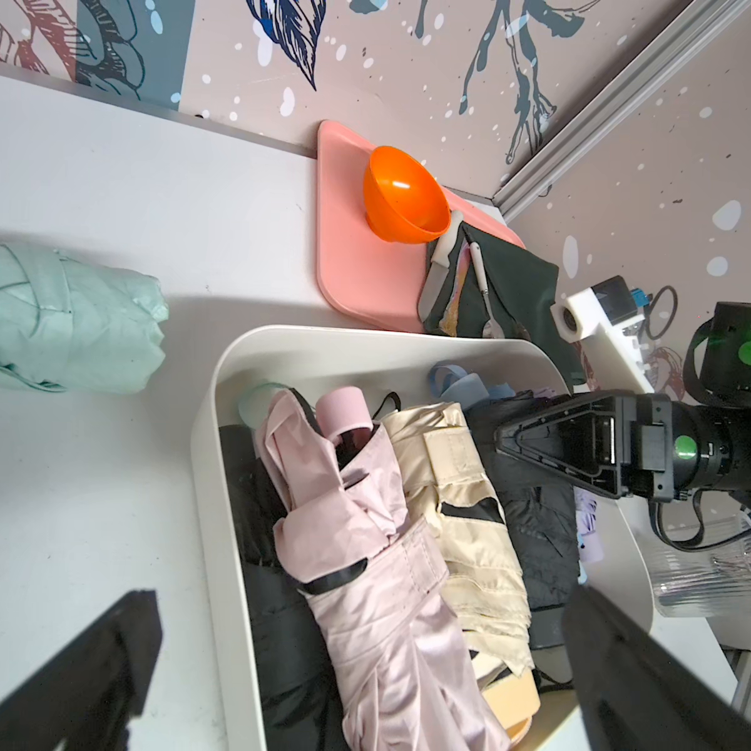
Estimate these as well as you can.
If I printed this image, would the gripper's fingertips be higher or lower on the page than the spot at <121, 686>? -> In the image, the gripper's fingertips appear higher than the spot at <121, 686>.
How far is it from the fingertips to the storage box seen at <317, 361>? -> Around 22.9 centimetres, I'd say.
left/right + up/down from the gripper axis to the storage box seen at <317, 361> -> It's 3.3 centimetres to the left and 5.1 centimetres down in the gripper's frame.
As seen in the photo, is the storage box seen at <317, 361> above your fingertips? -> Yes.
